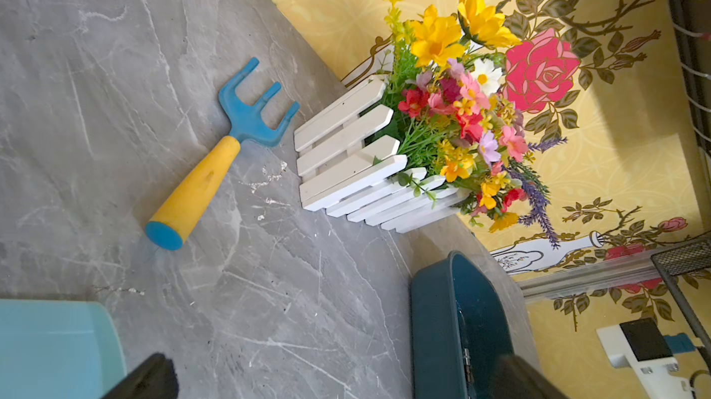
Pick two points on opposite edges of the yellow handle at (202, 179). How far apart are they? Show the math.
Physical size ≈ 9.9 cm
Opposite edges: (157, 244), (232, 137)
Size in pixels = √((232 - 157)² + (244 - 137)²) = 131 px
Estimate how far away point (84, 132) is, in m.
0.213
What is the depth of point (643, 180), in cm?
62.1
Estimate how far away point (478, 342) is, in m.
0.479
